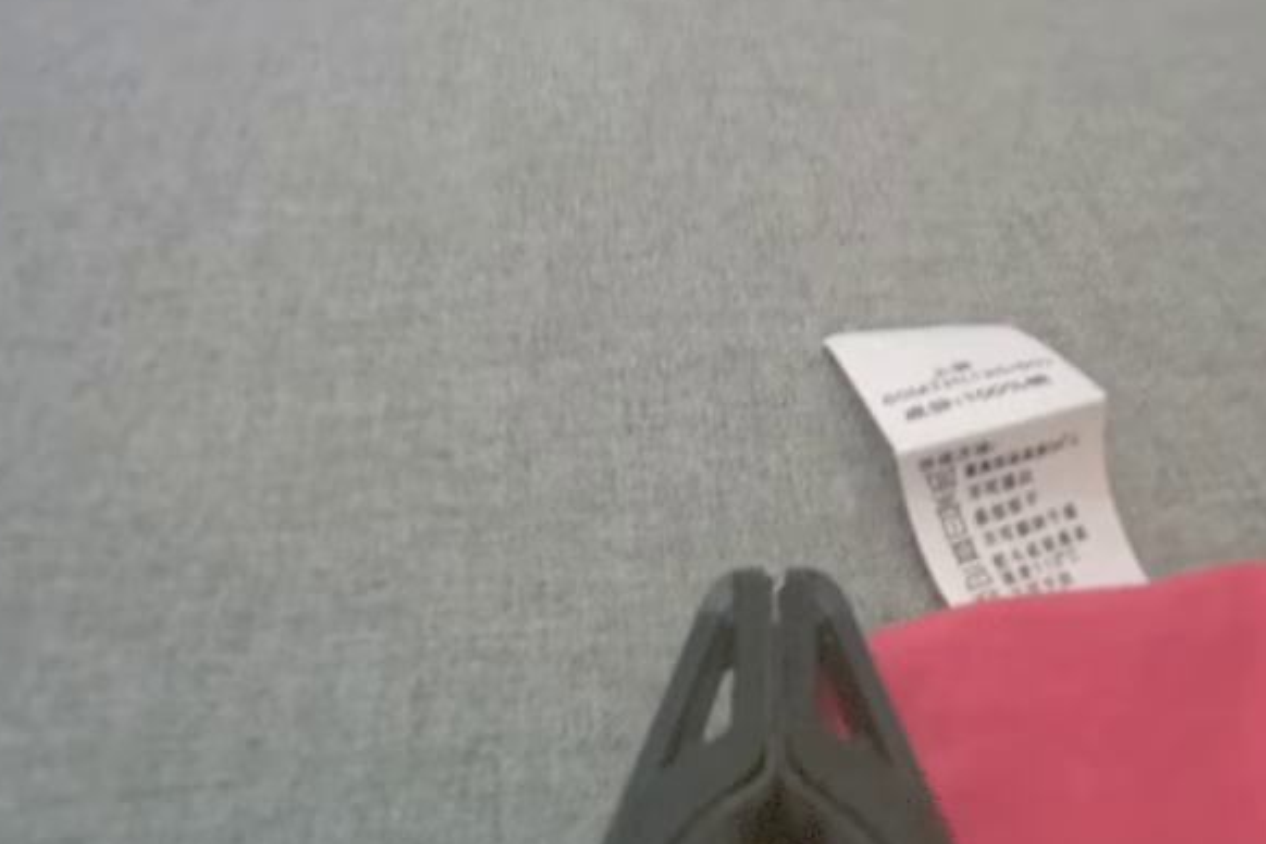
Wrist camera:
the care label width estimate - 1.0 inches.
